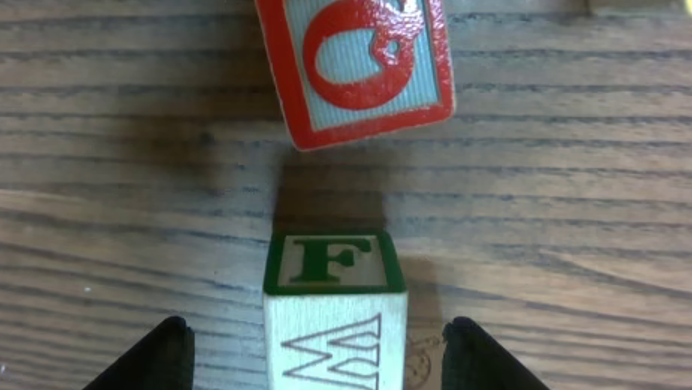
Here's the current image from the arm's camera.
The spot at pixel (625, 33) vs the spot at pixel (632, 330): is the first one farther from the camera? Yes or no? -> no
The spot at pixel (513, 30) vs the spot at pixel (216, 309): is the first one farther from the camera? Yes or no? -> no
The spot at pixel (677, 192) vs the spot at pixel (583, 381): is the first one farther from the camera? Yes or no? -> no
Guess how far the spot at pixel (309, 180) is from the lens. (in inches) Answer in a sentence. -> It's 4.7 inches away.
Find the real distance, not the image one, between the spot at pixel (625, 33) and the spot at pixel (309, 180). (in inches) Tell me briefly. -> roughly 3.1 inches
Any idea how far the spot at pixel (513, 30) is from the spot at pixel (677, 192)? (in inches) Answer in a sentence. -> That's roughly 2.4 inches.
